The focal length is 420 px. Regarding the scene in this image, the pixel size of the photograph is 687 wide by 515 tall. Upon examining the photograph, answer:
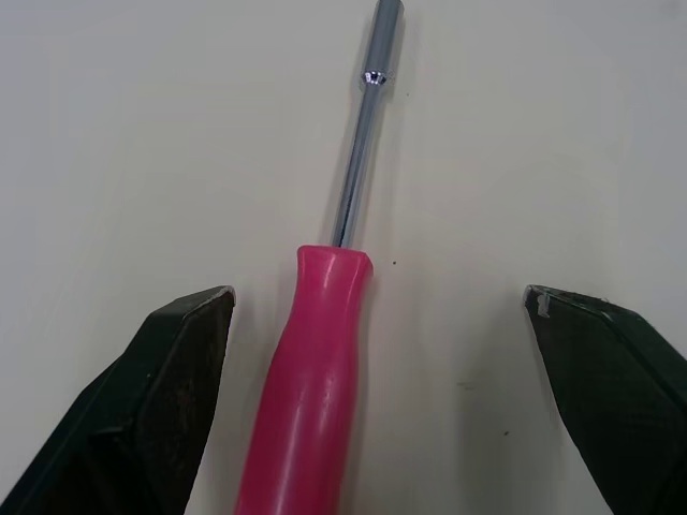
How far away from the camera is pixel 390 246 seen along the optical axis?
0.115 meters

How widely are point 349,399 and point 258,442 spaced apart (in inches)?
0.86

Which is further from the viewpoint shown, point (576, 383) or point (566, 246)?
point (566, 246)

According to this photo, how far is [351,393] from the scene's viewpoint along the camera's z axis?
3.71 inches

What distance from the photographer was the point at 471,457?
98mm

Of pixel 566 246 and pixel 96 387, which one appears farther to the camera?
pixel 566 246

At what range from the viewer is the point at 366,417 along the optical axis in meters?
0.104

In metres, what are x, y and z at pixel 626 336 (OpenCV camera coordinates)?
(0.046, 0.013, 0.068)

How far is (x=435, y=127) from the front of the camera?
0.125 m

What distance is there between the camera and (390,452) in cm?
10.1

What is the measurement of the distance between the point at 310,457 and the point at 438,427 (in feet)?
0.105

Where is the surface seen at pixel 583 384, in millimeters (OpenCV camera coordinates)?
(44, 23, 78)

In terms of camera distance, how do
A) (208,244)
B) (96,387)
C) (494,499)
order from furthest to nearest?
(208,244) > (494,499) > (96,387)

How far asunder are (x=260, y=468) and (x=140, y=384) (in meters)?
0.041

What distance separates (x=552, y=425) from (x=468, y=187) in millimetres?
64

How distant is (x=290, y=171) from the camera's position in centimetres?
12.5

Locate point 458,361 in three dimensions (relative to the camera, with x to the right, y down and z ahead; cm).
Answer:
(2.8, 2.5, 10.4)

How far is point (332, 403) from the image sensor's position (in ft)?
0.301

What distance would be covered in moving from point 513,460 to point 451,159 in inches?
3.13

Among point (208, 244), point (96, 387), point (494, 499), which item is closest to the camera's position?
point (96, 387)

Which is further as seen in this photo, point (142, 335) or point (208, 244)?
point (208, 244)

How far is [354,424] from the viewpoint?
10.4cm

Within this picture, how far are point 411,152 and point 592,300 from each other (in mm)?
64
